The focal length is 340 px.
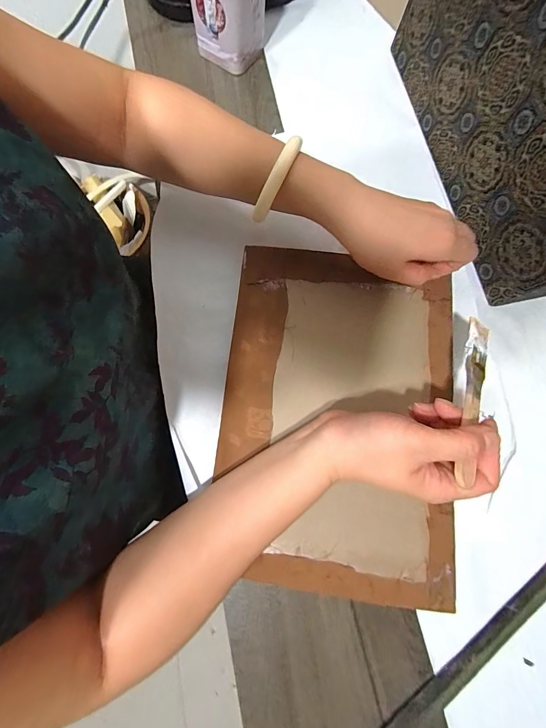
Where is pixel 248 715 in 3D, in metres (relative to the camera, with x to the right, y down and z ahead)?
(-0.025, 0.290, 0.324)

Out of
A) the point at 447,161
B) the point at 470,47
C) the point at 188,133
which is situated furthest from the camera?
the point at 447,161

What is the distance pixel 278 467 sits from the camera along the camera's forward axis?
27.5cm

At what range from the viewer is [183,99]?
0.262 metres

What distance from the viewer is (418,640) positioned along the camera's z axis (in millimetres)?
343

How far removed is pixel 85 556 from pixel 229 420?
0.153m

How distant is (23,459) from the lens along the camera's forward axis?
175 millimetres

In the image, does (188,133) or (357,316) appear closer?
(188,133)

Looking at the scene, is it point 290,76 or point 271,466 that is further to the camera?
point 290,76

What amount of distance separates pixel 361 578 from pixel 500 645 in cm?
13.9

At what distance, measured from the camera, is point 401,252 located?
0.293m

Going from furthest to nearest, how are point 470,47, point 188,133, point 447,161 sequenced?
point 447,161 > point 470,47 > point 188,133

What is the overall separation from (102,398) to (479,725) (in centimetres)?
40.4

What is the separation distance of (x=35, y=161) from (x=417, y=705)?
50.4 cm

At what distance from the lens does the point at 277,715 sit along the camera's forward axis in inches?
12.83

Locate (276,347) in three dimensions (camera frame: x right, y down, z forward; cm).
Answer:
(0.0, -2.1, 34.1)

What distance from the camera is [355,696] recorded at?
0.328 m

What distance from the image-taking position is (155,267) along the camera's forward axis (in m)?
0.355

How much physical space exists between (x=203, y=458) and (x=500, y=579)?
0.286 metres

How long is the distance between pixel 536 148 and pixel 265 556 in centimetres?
40.7

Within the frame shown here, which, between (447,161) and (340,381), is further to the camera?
(447,161)

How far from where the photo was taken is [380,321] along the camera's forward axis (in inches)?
13.91

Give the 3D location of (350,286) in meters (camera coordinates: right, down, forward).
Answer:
(0.076, -0.084, 0.353)
